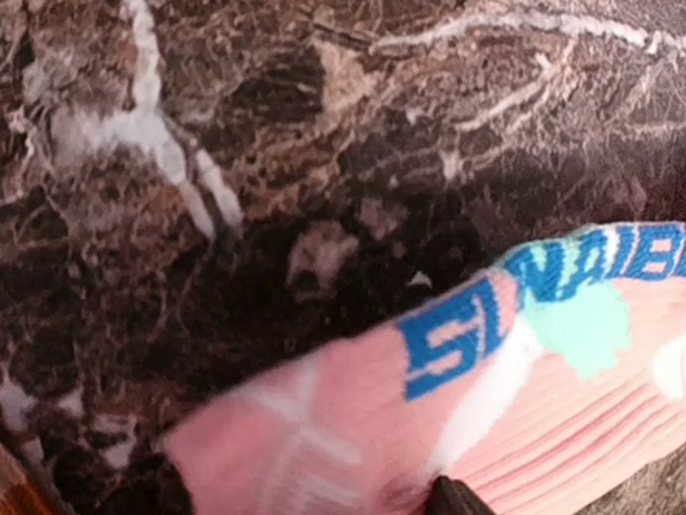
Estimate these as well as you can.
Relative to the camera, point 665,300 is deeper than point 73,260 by 0.02 meters.
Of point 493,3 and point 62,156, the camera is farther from point 493,3.
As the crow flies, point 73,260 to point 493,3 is 0.11 meters.
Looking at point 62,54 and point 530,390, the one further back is point 530,390.
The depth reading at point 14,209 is 0.08 meters.
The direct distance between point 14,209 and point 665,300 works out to 0.14 meters.
